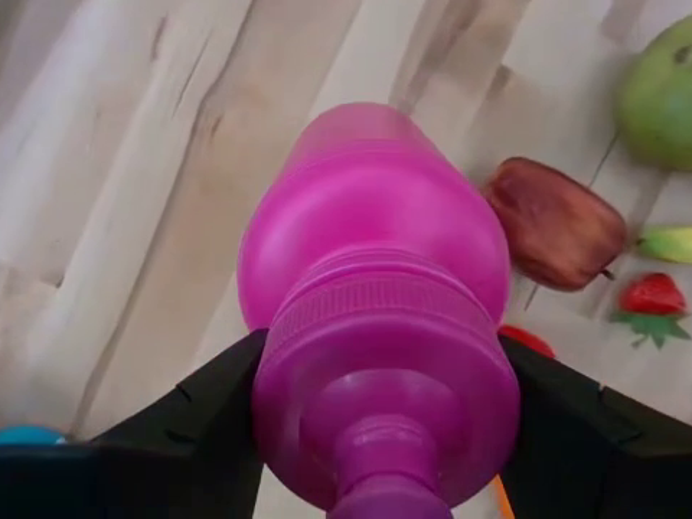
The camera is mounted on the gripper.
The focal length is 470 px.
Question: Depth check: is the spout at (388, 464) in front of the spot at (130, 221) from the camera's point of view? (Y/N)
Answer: Y

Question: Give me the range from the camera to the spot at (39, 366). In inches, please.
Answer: 10.7 in from the camera.

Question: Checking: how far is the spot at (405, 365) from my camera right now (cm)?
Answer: It's roughly 7.7 cm from the lens.

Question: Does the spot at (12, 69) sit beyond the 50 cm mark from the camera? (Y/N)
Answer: N

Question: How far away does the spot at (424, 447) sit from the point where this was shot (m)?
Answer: The camera is 0.074 m from the spot at (424, 447).

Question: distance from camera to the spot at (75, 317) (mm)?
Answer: Around 271 mm.

